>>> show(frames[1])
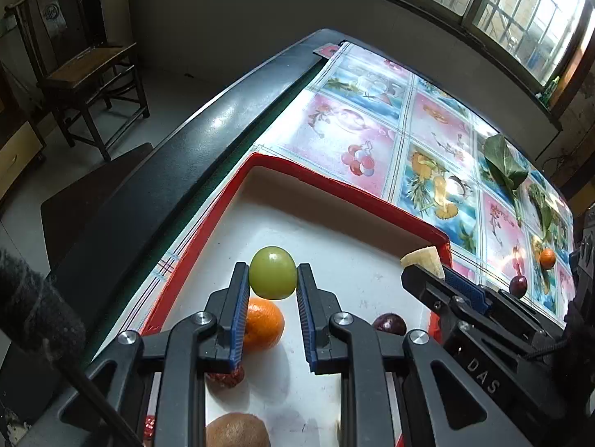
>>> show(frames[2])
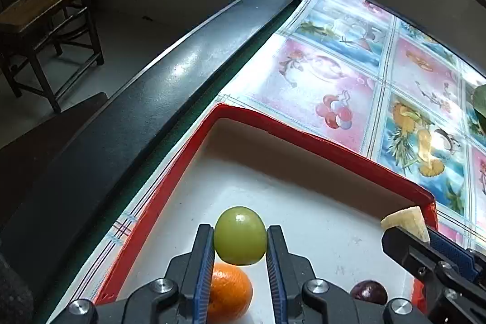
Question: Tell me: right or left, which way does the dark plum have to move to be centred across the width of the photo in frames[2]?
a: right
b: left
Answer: b

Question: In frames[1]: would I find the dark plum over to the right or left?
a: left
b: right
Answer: b

